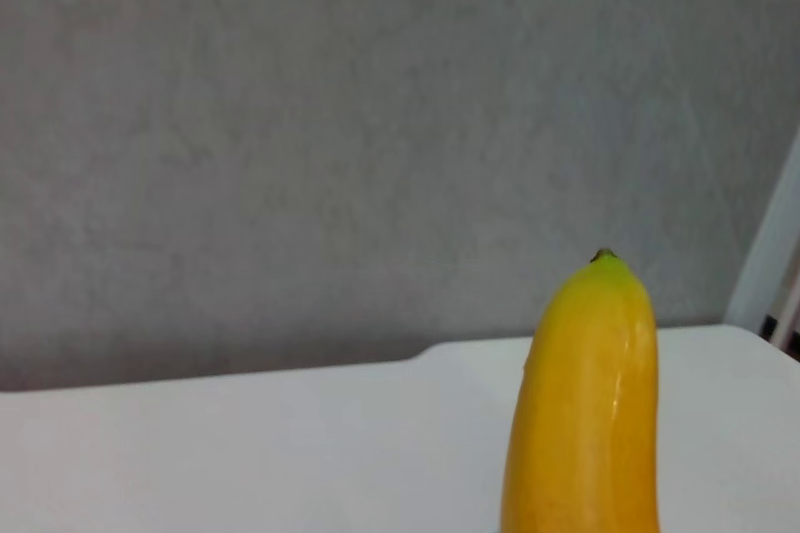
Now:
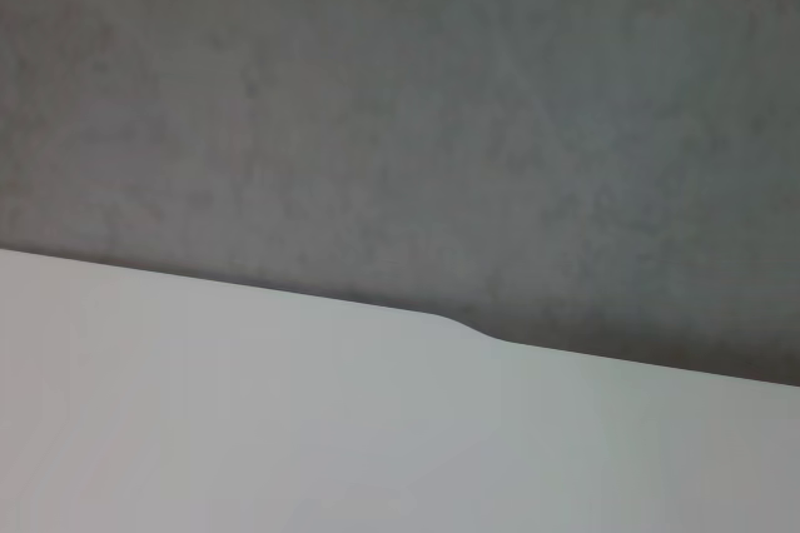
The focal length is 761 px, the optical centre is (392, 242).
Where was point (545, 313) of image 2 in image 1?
[62, 351]
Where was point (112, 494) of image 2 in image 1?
out of view
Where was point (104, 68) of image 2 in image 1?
out of view
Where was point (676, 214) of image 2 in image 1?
[176, 227]
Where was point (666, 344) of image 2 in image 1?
[204, 354]
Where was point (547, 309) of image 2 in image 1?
[64, 347]
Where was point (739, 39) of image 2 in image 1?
[187, 49]
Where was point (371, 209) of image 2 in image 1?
out of view
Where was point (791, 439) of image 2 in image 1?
[307, 427]
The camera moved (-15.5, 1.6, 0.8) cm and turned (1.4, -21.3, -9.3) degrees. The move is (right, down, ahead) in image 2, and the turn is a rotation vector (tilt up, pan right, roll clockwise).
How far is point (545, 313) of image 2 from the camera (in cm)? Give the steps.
In image 1: (62, 351)
Lens distortion: small
With the camera's turn undone = (62, 351) rotated by (-1.4, 21.3, 9.3) degrees = (349, 332)
Parallax in x = 349 − 545 = -196 px
Pixels from centre = 349 − 392 = -43 px
Depth = (focal length × move right − pixels from centre × move ahead) ÷ parallax = (761 × (-15.5) − (-43) × 0.8) ÷ (-196) = (-11795.5 − (-34.4)) ÷ (-196) = -11761.1 ÷ (-196) = 60.0 cm
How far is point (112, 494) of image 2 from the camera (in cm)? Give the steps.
In image 1: out of view, so can't triangulate
Depth by eye ≈ 38.3 cm
